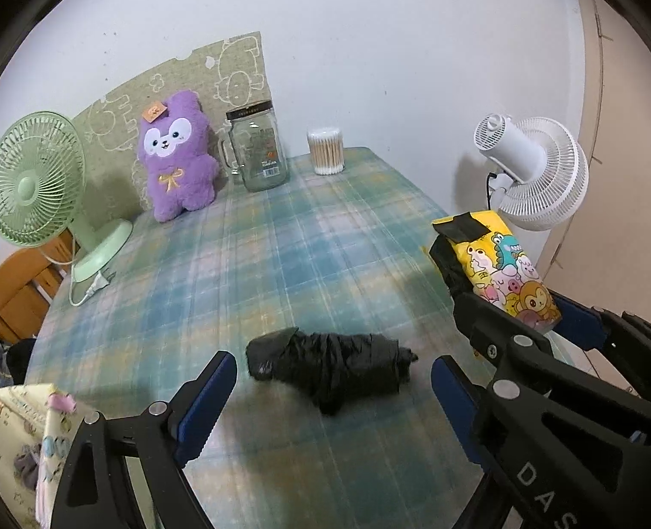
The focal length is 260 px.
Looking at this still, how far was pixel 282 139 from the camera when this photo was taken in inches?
18.50

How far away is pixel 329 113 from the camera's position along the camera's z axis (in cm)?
45.9

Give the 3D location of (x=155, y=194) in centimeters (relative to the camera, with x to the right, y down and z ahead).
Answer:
(-28.5, -12.3, 36.4)

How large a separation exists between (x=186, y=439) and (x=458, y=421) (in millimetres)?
89

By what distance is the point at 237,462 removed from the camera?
0.429 feet

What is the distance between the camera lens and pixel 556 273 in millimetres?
845

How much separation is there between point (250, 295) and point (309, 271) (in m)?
0.061

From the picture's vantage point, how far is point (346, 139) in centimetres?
50.2

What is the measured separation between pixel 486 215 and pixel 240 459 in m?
0.215

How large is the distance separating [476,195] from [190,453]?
0.839 metres

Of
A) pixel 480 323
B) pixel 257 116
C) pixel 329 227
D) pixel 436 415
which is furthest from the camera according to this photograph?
pixel 257 116

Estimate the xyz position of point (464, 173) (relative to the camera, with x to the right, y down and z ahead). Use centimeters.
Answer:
(37.7, -25.6, 61.9)

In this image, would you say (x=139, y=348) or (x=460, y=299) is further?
(x=139, y=348)

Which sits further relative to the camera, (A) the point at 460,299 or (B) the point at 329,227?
(B) the point at 329,227

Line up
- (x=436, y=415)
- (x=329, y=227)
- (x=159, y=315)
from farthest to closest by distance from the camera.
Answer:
(x=329, y=227), (x=159, y=315), (x=436, y=415)

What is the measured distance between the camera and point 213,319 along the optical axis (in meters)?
0.226

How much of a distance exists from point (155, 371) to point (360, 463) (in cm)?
19.0

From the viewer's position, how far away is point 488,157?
0.430 metres

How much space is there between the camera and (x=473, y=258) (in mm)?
110

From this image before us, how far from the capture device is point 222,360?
0.097m

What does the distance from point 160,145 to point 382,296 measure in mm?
405

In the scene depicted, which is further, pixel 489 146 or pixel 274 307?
pixel 489 146

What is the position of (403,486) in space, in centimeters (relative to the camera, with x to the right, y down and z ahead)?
(4.5, 13.0, 10.9)
